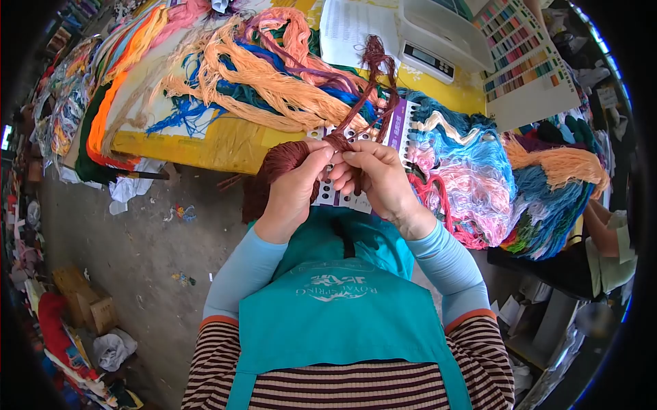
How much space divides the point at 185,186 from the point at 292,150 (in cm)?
106.0

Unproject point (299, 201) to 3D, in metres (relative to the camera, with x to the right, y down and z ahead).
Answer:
(-0.026, 0.000, 0.255)

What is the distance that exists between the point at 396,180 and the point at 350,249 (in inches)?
8.99

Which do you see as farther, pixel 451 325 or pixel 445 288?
pixel 445 288

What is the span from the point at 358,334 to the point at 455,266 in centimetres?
19.9

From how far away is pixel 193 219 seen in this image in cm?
102.5

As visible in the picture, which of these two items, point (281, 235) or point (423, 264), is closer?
point (281, 235)

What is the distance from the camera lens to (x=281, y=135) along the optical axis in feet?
1.28

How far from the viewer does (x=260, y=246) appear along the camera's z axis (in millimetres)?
279

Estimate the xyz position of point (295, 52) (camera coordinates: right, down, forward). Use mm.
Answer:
(-55, -320, 370)

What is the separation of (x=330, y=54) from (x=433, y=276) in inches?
19.50

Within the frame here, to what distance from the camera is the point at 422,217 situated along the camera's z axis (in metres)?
0.26

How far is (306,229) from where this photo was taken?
21.67 inches

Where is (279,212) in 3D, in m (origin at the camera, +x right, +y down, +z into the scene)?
(-0.050, 0.014, 0.255)

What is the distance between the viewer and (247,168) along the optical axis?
15.13 inches

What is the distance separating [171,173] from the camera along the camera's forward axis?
0.96 meters

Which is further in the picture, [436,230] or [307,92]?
[307,92]

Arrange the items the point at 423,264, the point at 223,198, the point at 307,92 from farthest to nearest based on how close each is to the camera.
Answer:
the point at 223,198 > the point at 307,92 > the point at 423,264

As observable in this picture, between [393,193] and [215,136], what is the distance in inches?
13.91

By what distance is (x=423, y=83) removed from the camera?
410mm

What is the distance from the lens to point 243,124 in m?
0.39

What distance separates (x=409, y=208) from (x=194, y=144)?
418mm

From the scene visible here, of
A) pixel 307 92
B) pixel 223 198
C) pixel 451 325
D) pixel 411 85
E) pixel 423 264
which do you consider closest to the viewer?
pixel 451 325
